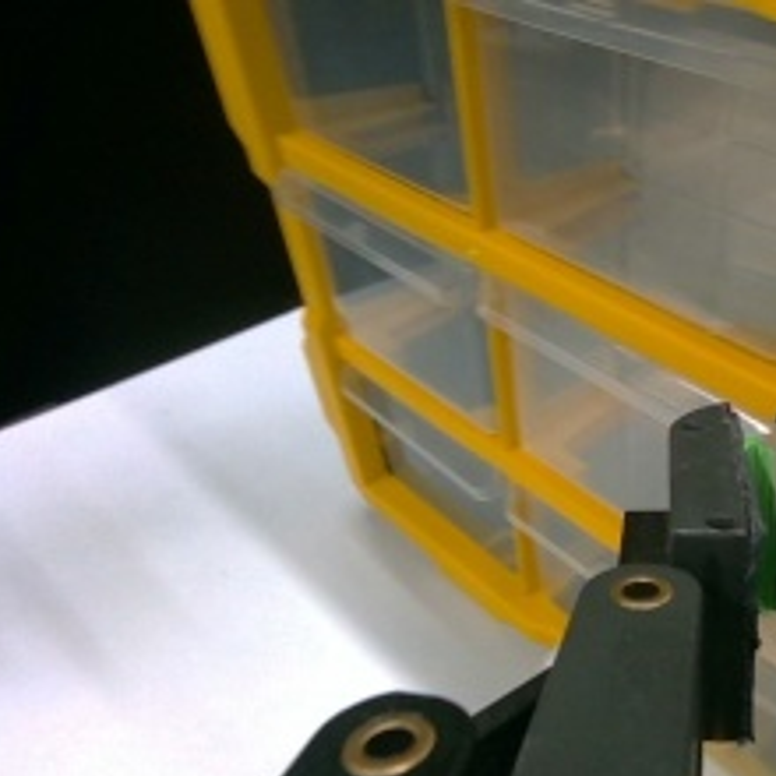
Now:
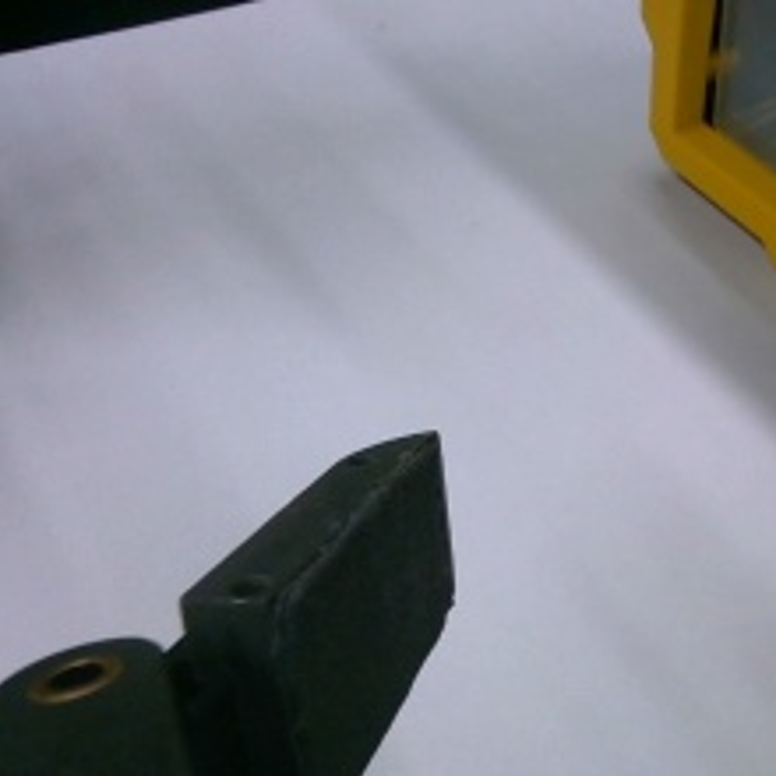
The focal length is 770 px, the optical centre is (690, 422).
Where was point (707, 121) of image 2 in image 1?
[389, 471]
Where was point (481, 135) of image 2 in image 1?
[234, 496]
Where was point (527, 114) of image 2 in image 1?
[273, 471]
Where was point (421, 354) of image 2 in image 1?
[167, 690]
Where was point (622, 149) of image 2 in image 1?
[342, 490]
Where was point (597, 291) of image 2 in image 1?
[307, 613]
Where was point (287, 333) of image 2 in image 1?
[63, 692]
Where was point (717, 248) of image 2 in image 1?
[402, 562]
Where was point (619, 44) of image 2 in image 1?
hidden
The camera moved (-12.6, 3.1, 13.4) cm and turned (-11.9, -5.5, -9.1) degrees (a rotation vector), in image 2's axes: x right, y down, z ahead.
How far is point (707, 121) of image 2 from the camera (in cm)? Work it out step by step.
Same point in image 1: (389, 471)
Lens distortion: small
With the camera's turn undone = (389, 471) rotated by (11.9, 5.5, 9.1) degrees = (476, 270)
Disparity in x = 476 - 707 = -231 px
Pixels from centre = 476 - 690 = -214 px
Depth = (focal length · move right - pixels from centre · move ahead) / disparity = (770 · (-12.6) - (-214) · 13.4) / (-231) = (-9702 - (-2867.6)) / (-231) = -6834.4 / (-231) = 29.6 cm
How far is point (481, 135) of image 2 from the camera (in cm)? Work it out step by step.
Same point in image 1: (234, 496)
Lens distortion: small
With the camera's turn undone = (234, 496) rotated by (11.9, 5.5, 9.1) degrees = (331, 272)
Disparity in x = 331 - 481 = -150 px
Pixels from centre = 331 - 690 = -359 px
Depth = (focal length · move right - pixels from centre · move ahead) / disparity = (770 · (-12.6) - (-359) · 13.4) / (-150) = (-9702 - (-4810.6)) / (-150) = -4891.4 / (-150) = 32.6 cm
